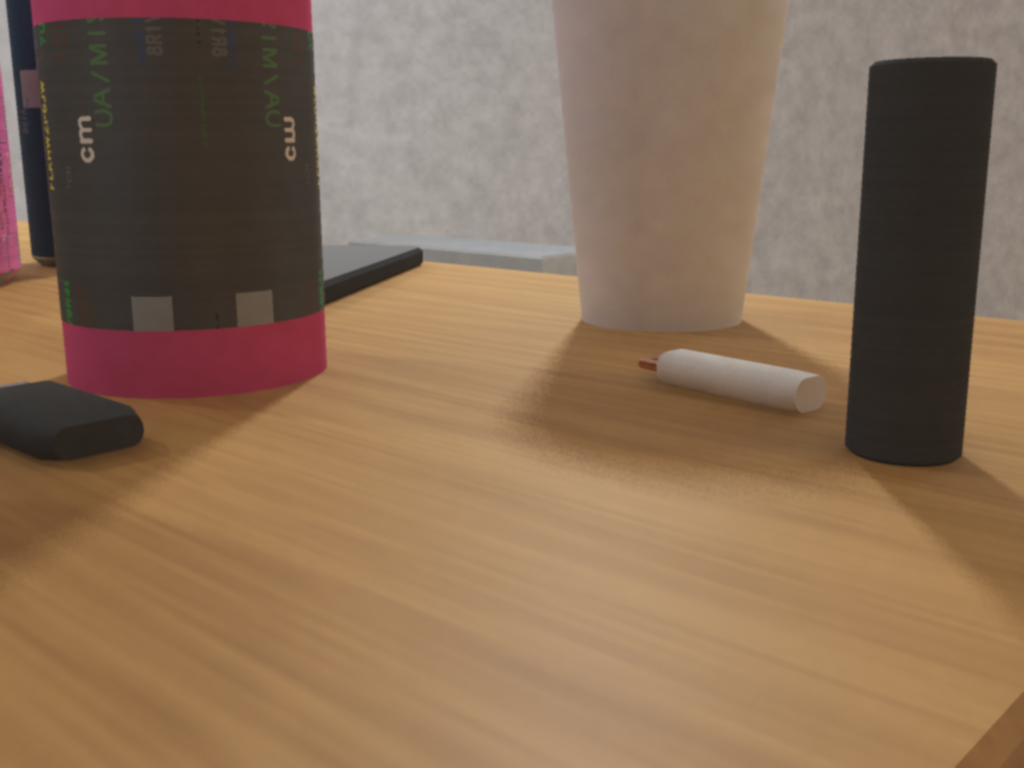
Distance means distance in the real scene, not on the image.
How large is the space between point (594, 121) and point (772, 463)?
151mm

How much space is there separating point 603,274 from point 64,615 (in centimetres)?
21.6

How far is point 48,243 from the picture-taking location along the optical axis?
0.485 meters

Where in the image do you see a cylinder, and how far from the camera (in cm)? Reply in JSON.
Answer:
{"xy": [918, 257], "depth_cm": 17.4}

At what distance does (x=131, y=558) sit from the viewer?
0.143 metres

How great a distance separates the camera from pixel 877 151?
176 millimetres

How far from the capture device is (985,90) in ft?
0.556

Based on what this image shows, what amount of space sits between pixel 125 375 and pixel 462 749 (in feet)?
0.531

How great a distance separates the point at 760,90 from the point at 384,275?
0.601ft

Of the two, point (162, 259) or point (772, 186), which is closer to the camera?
point (162, 259)

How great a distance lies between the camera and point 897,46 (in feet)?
11.656

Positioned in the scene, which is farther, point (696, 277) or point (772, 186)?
point (772, 186)

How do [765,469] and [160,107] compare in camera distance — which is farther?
[160,107]

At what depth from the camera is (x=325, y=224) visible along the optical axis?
2872mm

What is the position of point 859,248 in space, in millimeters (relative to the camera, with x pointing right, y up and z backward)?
(60, 23, -183)

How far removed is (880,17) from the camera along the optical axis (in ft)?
11.485

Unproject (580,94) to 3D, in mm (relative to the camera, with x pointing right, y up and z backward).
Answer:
(20, 83, -307)

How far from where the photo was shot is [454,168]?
2993 millimetres
